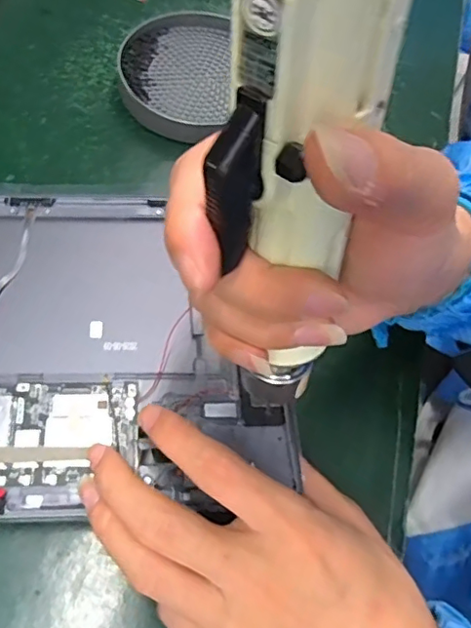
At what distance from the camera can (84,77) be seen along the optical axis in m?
0.377

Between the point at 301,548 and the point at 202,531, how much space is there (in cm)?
3.5

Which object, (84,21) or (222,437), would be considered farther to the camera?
(84,21)

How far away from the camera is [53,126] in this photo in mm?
351

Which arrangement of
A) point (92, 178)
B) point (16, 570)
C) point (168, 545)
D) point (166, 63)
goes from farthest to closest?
point (166, 63)
point (92, 178)
point (16, 570)
point (168, 545)

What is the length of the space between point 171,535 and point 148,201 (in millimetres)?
180

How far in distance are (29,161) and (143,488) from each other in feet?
0.749

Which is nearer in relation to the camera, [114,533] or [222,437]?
[114,533]

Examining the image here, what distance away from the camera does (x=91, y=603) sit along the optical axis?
9.35 inches

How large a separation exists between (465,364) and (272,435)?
96 mm

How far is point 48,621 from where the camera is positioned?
231 millimetres

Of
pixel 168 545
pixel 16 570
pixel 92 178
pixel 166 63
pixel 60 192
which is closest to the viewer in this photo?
pixel 168 545

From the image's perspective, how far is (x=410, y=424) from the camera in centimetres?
30.4

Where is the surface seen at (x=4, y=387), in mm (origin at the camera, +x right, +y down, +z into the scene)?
(-107, 34, 245)

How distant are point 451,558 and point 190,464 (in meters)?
0.186

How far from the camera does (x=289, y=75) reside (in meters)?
0.121

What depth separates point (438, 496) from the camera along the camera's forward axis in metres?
0.361

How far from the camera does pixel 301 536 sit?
0.202m

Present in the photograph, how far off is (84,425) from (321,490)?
4.24 inches

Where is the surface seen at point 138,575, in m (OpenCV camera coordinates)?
(-0.035, 0.093, 0.198)

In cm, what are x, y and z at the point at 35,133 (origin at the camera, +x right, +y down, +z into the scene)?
(-13.2, -11.9, 34.4)

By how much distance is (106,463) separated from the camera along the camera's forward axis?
0.706 feet

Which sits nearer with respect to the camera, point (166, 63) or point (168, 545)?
point (168, 545)
